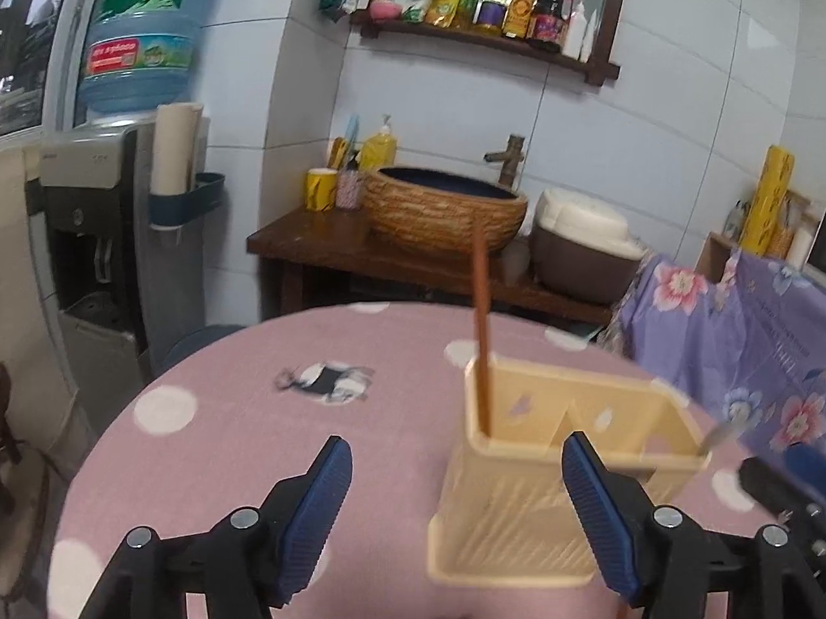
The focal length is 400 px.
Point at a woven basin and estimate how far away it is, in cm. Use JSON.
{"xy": [425, 209], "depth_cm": 73.4}
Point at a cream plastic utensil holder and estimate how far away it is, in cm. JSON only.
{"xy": [504, 526], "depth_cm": 20.3}
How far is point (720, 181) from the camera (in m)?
1.042
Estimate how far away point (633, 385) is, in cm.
23.8
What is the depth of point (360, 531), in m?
0.270
